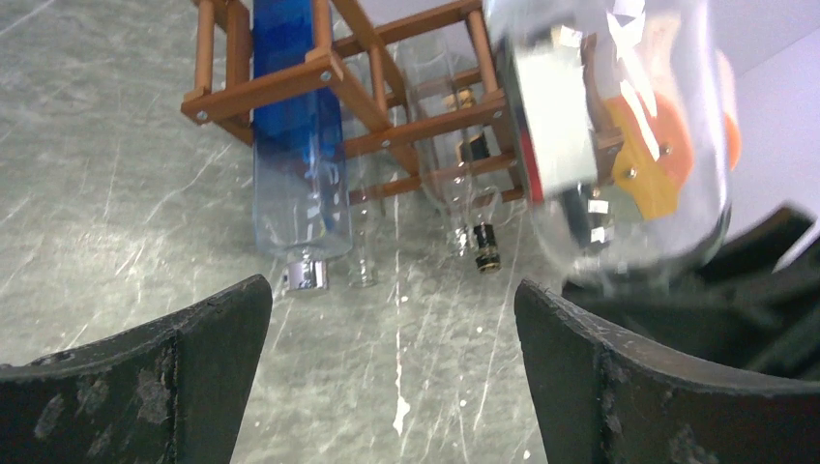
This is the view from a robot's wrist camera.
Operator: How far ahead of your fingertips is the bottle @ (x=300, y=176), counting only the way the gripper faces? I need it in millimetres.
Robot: 155 millimetres.
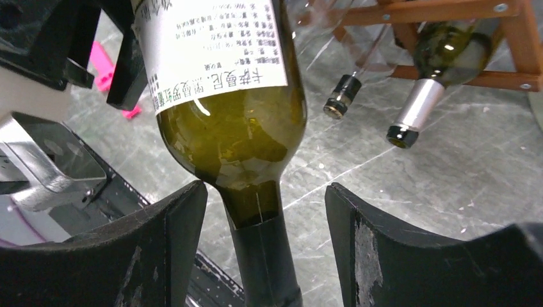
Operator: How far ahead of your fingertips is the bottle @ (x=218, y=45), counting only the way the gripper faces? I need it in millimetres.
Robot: 17 millimetres.
